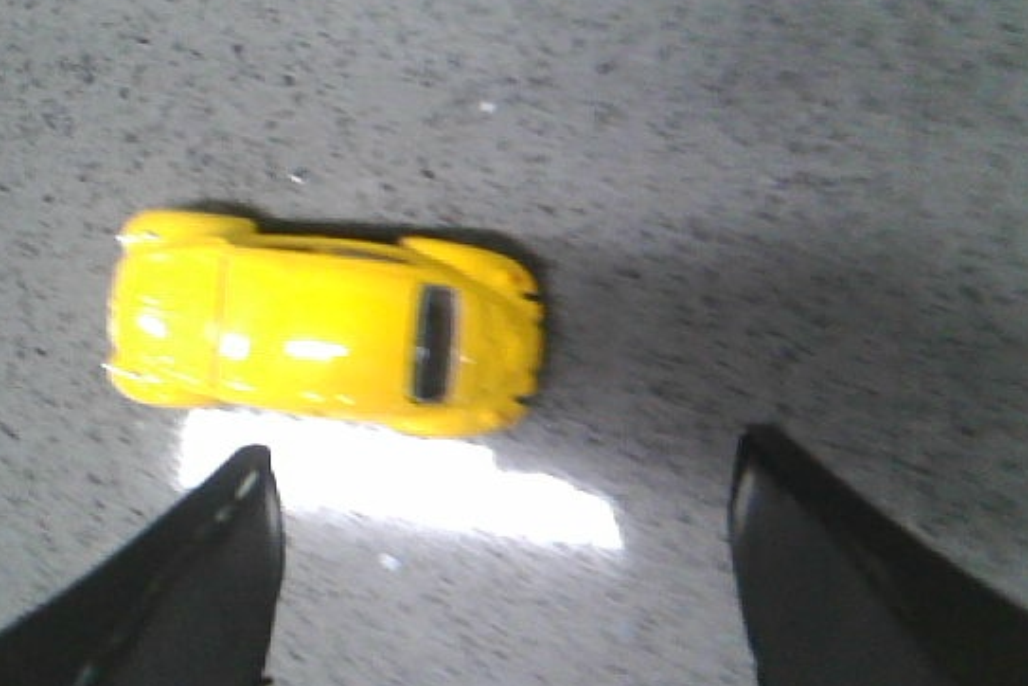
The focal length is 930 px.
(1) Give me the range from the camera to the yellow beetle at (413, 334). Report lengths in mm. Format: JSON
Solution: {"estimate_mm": 208}
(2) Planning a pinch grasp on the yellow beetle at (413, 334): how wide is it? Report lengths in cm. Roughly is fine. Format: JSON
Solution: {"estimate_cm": 4}
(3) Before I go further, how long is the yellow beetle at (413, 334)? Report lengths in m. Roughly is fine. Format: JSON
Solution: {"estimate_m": 0.10}
